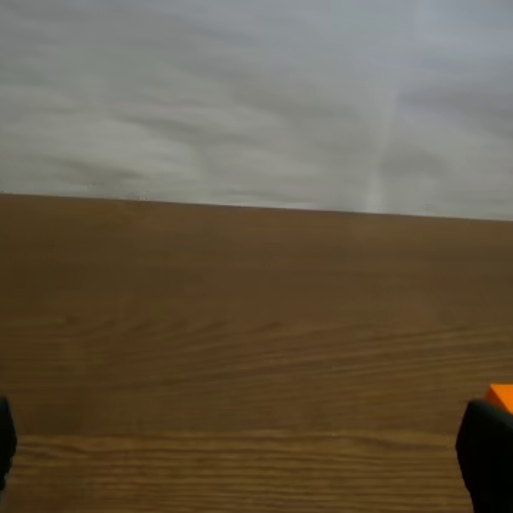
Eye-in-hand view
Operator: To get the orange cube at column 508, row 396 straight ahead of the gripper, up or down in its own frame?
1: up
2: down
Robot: 2: down
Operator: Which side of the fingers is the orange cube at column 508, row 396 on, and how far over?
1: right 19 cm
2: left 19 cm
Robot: 1: right 19 cm
